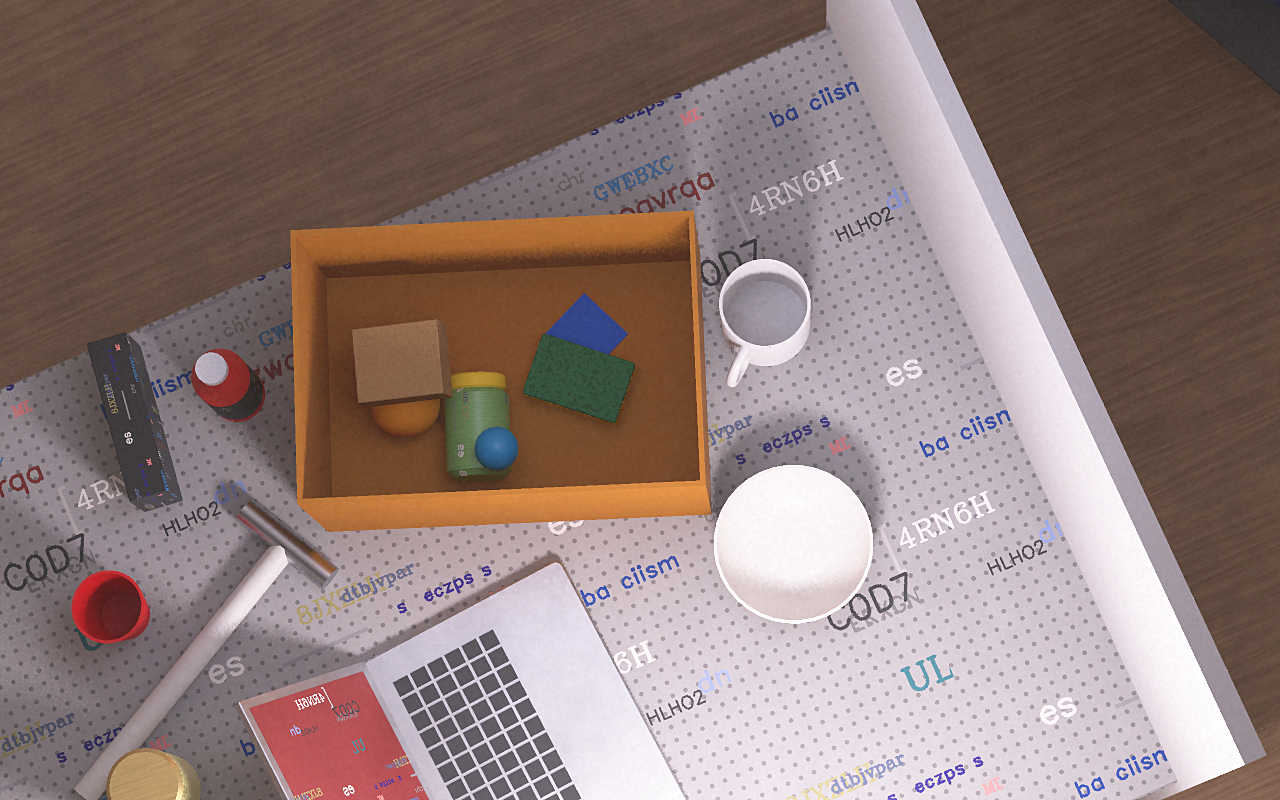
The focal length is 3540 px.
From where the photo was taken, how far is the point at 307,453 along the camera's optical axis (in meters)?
3.340

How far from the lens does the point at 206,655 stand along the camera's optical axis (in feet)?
11.388

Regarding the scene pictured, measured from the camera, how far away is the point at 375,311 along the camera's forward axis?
3536 mm

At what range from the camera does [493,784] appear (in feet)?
11.313

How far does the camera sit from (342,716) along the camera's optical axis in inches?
134.08

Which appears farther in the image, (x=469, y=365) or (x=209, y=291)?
(x=209, y=291)

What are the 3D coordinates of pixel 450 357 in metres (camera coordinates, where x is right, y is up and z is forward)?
(-0.189, 0.042, 3.525)

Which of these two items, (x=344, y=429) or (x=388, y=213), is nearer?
(x=344, y=429)

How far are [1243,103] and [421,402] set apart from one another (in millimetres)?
1237

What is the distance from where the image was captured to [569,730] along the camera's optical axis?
345.4cm

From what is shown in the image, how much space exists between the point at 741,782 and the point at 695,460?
1.049 feet

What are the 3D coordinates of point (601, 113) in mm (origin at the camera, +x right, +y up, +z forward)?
(-46, 342, 4227)

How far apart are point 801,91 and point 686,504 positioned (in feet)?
1.481

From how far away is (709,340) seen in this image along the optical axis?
3.519 meters

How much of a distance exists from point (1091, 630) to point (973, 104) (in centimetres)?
94.7

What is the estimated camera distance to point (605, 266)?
11.589 ft

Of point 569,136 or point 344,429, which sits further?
point 569,136
